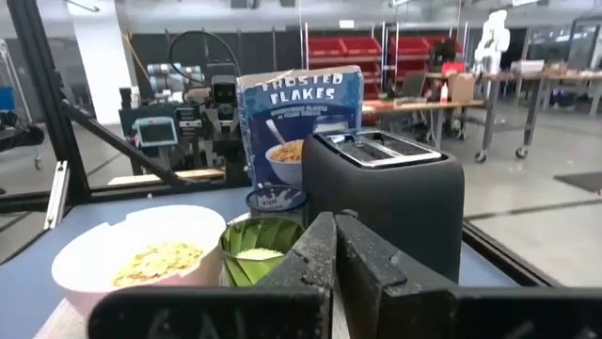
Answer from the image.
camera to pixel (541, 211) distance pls 2.22 m.
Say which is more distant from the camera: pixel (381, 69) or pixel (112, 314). Pixel (381, 69).
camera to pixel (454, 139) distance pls 4.31 m.
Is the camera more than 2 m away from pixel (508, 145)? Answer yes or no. Yes.
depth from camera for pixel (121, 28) 4.54 m.
